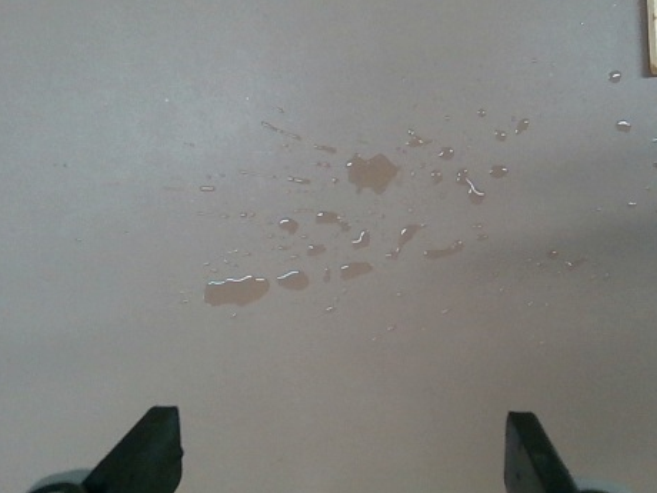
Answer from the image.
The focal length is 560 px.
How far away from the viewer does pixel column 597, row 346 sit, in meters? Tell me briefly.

Roughly 0.599 meters from the viewpoint.

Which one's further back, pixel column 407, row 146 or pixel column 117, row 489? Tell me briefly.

Pixel column 407, row 146, by depth.

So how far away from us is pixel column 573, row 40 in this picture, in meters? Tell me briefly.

The camera is 0.537 meters from pixel column 573, row 40.

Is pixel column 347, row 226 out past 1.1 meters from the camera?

No

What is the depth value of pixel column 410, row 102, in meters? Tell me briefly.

About 0.565 meters.

